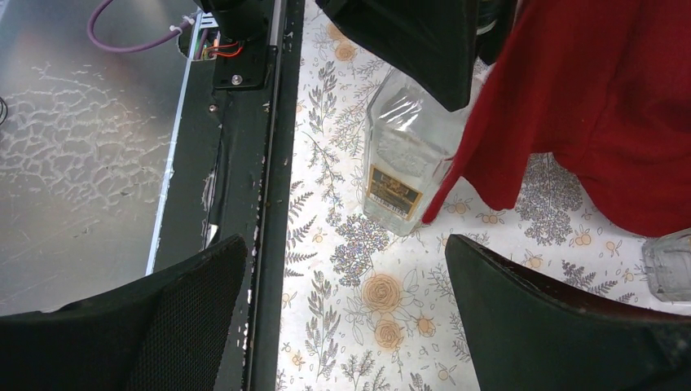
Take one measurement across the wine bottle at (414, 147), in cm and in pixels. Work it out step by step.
Physical size ~ 6.3 cm
Edges: (364, 129), (451, 162)
Apparent size = sqrt((451 - 364)**2 + (162 - 129)**2) = 93 px
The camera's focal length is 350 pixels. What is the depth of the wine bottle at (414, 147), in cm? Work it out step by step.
Depth = focal length * physical size / apparent size = 350 * 6.3 / 93 = 23.7 cm
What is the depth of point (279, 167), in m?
0.43
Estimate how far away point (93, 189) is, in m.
0.45
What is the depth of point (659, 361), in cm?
5.1
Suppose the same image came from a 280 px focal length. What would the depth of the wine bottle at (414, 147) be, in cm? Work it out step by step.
Depth = focal length * physical size / apparent size = 280 * 6.3 / 93 = 19.0 cm
